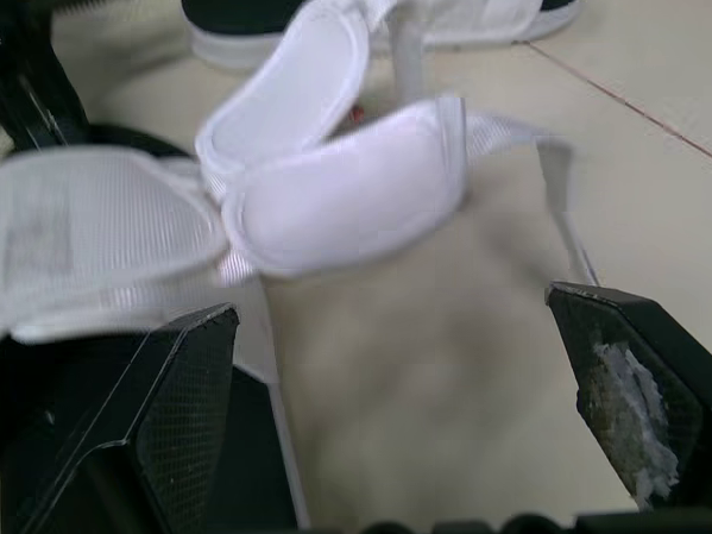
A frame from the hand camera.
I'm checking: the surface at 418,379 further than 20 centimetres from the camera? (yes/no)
No
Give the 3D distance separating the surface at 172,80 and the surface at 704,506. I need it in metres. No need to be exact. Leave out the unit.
0.28
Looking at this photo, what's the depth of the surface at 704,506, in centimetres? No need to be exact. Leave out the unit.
6
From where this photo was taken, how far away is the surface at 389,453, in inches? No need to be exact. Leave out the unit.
6
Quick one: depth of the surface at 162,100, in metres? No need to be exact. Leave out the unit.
0.24
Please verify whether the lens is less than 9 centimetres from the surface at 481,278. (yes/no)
No
